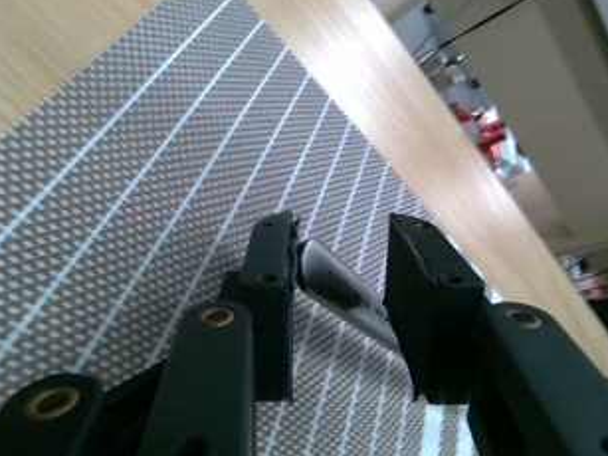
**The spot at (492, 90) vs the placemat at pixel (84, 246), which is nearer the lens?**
placemat at pixel (84, 246)

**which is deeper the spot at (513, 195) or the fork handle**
spot at (513, 195)

